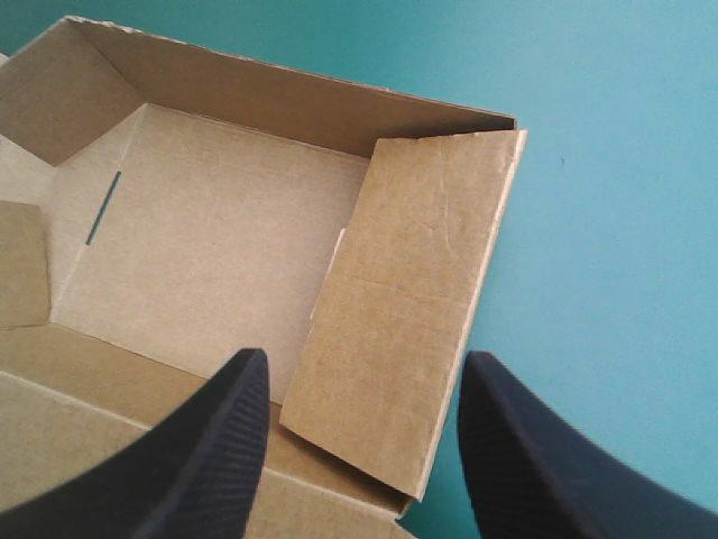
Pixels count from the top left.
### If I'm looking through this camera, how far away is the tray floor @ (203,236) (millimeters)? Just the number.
398

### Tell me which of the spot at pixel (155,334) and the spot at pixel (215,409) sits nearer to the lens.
spot at pixel (215,409)

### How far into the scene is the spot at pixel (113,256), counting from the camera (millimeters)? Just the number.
404

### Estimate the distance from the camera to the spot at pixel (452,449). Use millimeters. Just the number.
339

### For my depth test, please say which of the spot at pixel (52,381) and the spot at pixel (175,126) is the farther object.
spot at pixel (175,126)

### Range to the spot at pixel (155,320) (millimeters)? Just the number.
389

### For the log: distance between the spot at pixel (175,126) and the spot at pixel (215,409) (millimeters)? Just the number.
371

